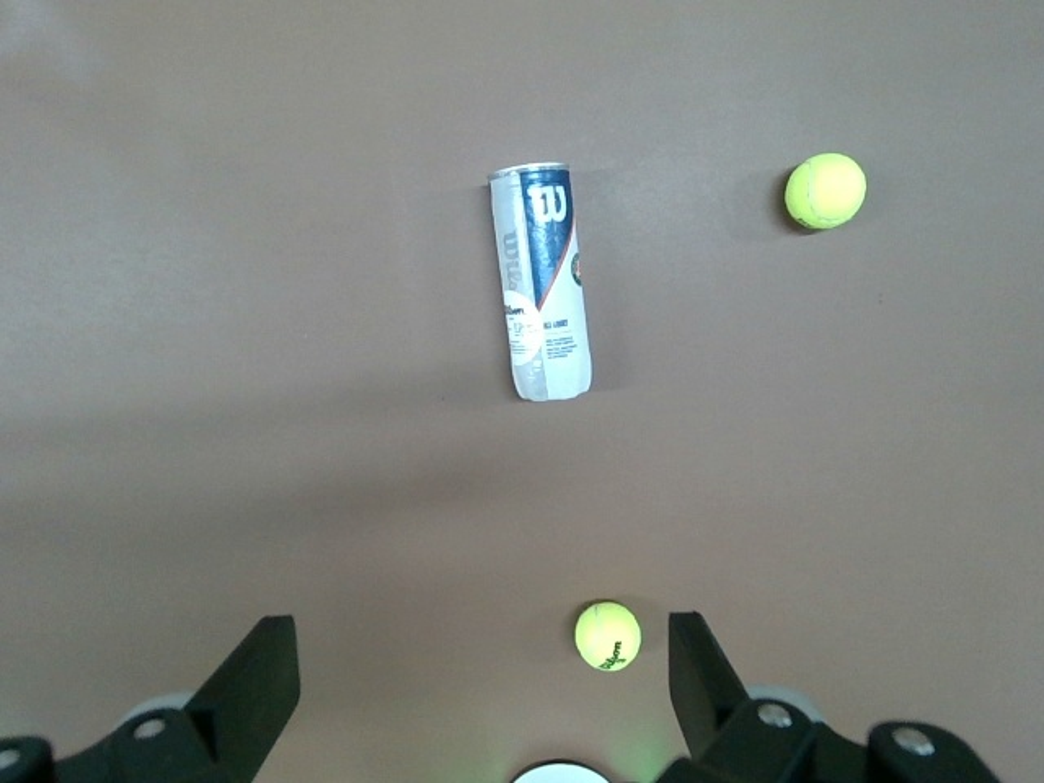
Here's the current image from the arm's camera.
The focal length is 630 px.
I want a half-size crop that includes the tennis ball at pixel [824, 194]. Which half do I discard, left or right? Answer in JSON.

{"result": "left"}

Which way should the tennis ball slide to reach the farther side edge of the photo, left or right? Answer in JSON.

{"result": "left"}

